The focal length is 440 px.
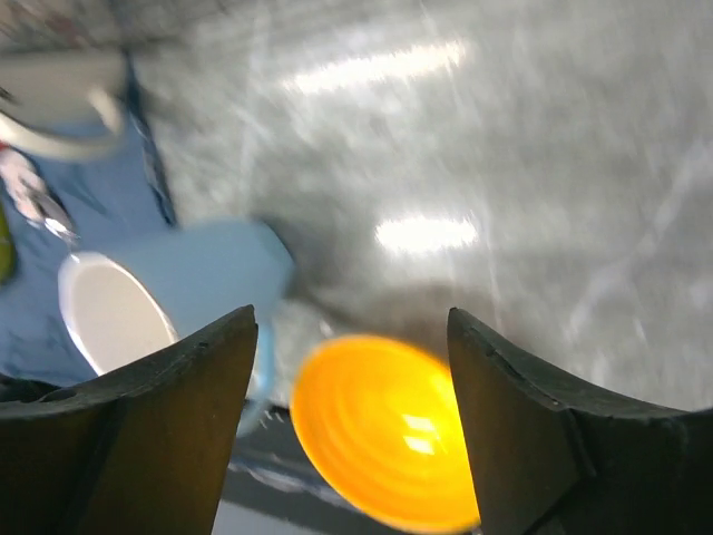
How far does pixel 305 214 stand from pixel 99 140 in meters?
0.132

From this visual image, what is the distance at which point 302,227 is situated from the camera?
28.4 cm

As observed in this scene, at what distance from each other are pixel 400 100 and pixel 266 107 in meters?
0.087

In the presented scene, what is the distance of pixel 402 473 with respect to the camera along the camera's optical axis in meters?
0.280

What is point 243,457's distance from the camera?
0.390 metres

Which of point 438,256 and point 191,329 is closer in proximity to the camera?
point 191,329

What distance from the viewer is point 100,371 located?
233 millimetres

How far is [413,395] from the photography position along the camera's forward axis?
27.9 cm

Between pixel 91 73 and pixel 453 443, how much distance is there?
32.9cm

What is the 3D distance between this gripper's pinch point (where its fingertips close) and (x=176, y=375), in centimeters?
6.9

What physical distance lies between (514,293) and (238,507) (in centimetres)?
35.4

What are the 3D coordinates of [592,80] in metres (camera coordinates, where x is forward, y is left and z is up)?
(0.190, -0.099, 0.081)

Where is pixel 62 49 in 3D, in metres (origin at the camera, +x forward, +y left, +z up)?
(0.261, 0.182, 0.129)

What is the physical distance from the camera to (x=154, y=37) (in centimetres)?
28.5

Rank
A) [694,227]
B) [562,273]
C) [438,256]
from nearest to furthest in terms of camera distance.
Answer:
[694,227] → [562,273] → [438,256]

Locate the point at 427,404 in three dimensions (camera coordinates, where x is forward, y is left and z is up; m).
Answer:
(0.278, -0.040, -0.088)

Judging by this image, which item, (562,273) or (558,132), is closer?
(558,132)

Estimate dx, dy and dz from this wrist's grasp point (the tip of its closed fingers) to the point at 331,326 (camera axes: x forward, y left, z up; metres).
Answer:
(0.151, 0.018, -0.023)

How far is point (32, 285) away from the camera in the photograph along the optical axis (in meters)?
0.454

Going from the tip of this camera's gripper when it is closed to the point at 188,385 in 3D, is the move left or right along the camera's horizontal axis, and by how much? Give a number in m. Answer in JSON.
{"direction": "left", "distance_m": 0.033}

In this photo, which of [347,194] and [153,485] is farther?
[347,194]

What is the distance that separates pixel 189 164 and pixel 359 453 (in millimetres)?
229

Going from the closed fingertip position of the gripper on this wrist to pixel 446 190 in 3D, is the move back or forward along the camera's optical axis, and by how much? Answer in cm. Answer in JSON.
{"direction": "forward", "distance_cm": 8.5}

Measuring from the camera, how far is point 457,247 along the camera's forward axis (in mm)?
242

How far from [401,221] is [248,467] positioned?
28.0 centimetres

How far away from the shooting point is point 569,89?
19.5cm

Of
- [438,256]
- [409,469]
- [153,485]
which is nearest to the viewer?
[153,485]
